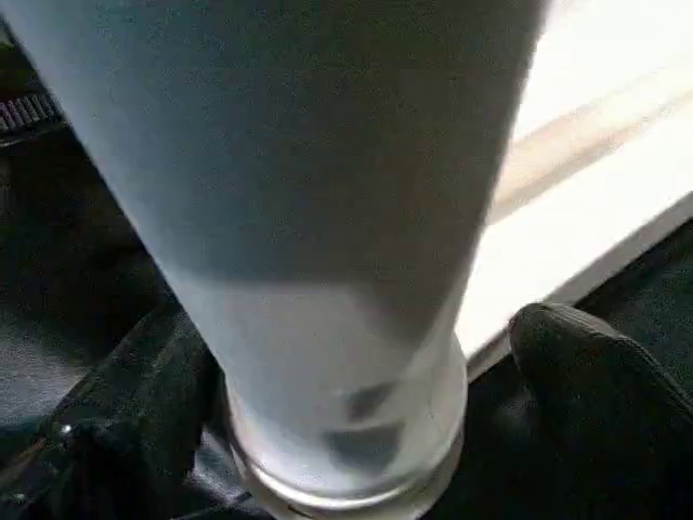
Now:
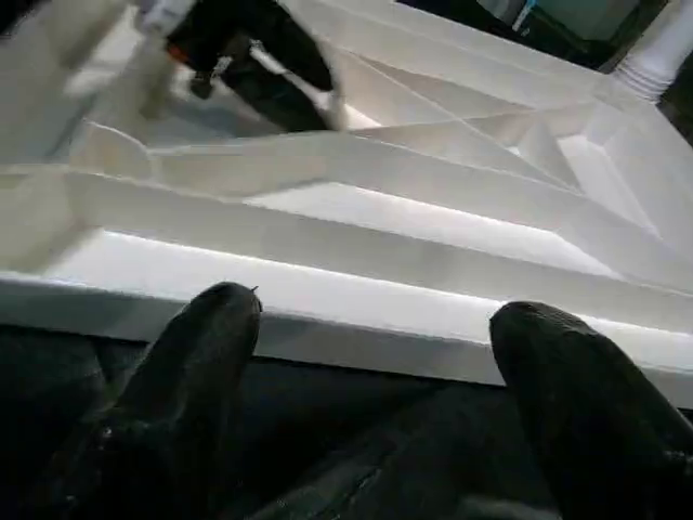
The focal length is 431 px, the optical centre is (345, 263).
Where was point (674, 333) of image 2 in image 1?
out of view
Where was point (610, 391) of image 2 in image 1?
on the gripper
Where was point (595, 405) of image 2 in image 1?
on the gripper
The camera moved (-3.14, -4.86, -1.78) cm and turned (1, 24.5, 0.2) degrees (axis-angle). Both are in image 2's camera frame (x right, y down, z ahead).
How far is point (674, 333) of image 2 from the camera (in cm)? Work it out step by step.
In image 1: out of view, so can't triangulate
Depth by eye ≈ 24.3 cm
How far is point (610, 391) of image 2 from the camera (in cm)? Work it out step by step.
In image 1: it moves with the camera, so can't triangulate
Depth by eye ≈ 6.5 cm
